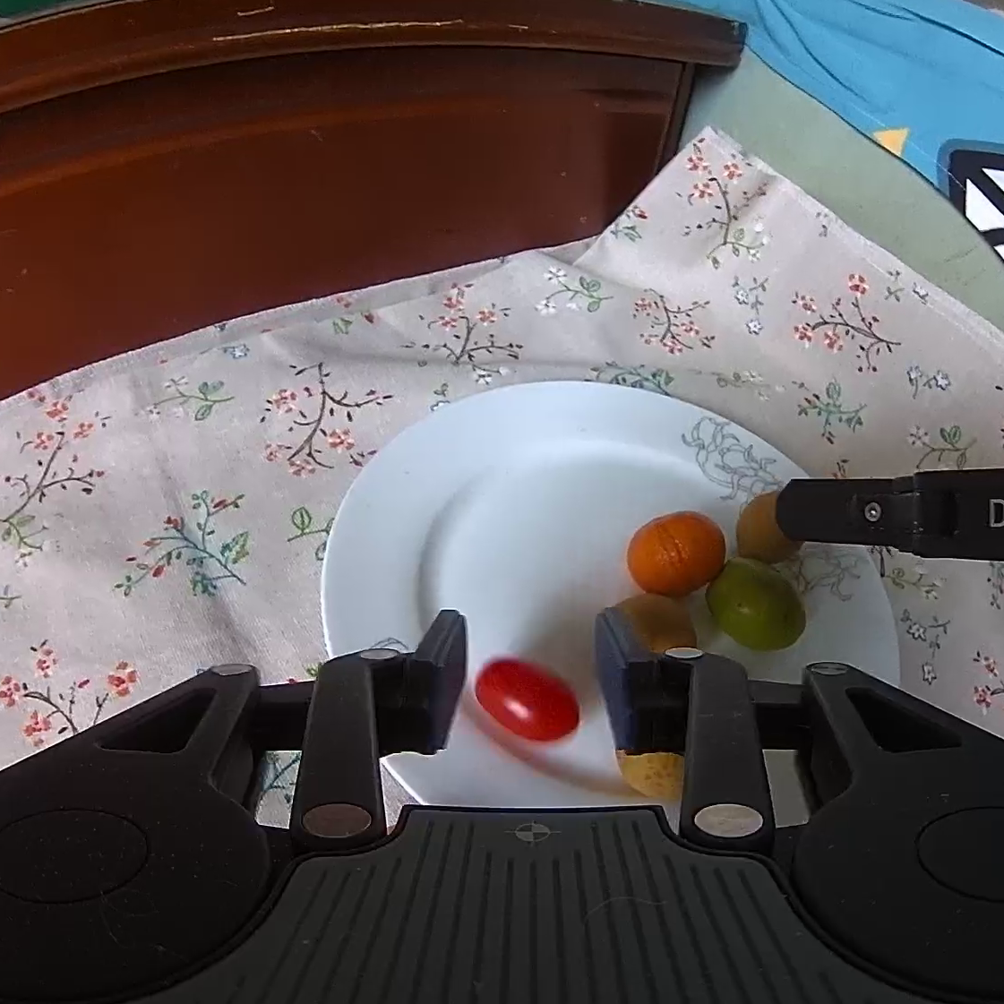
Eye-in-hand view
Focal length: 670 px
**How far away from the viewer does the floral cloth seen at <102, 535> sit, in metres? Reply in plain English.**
The camera sees the floral cloth seen at <102, 535> at a depth of 0.21 metres.

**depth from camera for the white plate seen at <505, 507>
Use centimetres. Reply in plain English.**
The camera sees the white plate seen at <505, 507> at a depth of 25 centimetres.

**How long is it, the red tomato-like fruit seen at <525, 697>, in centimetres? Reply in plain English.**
At full length, the red tomato-like fruit seen at <525, 697> measures close to 3 centimetres.

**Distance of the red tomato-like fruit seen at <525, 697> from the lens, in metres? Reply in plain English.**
The depth of the red tomato-like fruit seen at <525, 697> is 0.17 metres.

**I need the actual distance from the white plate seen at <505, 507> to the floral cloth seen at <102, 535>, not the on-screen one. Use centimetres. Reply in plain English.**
The distance separating the white plate seen at <505, 507> and the floral cloth seen at <102, 535> is roughly 15 centimetres.

